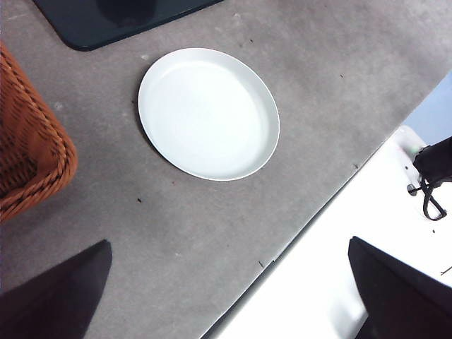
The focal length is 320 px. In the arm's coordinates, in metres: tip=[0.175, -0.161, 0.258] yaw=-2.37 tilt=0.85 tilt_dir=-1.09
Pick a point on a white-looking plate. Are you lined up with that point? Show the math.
White-looking plate: at (209, 116)
Where the gripper would land if lowered straight down: (160, 294)
Offset right in the picture ≈ 0.042 m
Offset up in the picture ≈ 0.218 m
Picture right, in the arm's axes = (cos(yaw), sin(yaw)) = (cos(-2.37), sin(-2.37)) = (-0.717, -0.697)
Picture up, in the arm's axes = (-sin(yaw), cos(yaw)) = (0.697, -0.717)
Move = offset right × picture right + offset up × picture up = 0.042 × (-0.717, -0.697) + 0.218 × (0.697, -0.717) = (0.122, -0.186) m
Target = tip + move = (0.175, -0.161) + (0.122, -0.186) = (0.297, -0.347) m
Length of the move = √(0.122² + (-0.186)²) = 0.222 m
Lined up (within 0.02 m)? 0.222 ≥ 0.02, so no
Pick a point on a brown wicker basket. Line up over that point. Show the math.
Brown wicker basket: at (38, 155)
Where the gripper would land if lowered straight down: (160, 294)
Offset right in the picture ≈ -0.131 m
Offset up in the picture ≈ 0.119 m
Picture right, in the arm's axes = (cos(yaw), sin(yaw)) = (cos(-2.37), sin(-2.37)) = (-0.717, -0.697)
Picture up, in the arm's axes = (-sin(yaw), cos(yaw)) = (0.697, -0.717)
Move = offset right × picture right + offset up × picture up = -0.131 × (-0.717, -0.697) + 0.119 × (0.697, -0.717) = (0.177, 0.006) m
Target = tip + move = (0.175, -0.161) + (0.177, 0.006) = (0.352, -0.155) m
Length of the move = √(0.177² + 0.006²) = 0.177 m
Lined up already (within 0.02 m)? 0.177 ≥ 0.02, so no
